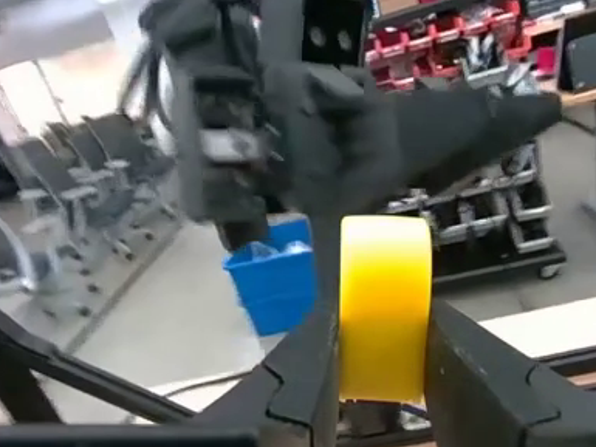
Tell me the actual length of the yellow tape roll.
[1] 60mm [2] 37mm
2

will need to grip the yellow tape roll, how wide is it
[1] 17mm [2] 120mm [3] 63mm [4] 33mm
1

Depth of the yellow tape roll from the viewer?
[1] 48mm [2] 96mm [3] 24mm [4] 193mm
2

